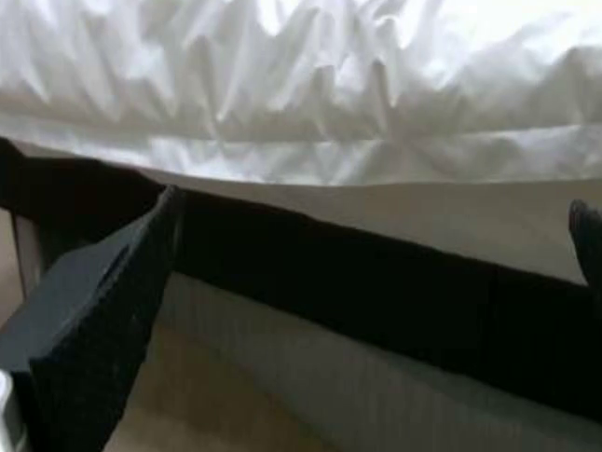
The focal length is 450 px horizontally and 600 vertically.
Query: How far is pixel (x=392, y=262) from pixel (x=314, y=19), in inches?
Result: 9.8in
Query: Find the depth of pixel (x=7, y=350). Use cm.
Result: 7.8cm
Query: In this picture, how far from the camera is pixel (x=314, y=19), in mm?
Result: 515mm
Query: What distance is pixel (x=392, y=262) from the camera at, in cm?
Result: 59.4cm
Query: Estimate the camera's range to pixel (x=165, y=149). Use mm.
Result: 613mm
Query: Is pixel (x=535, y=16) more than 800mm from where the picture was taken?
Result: Nope
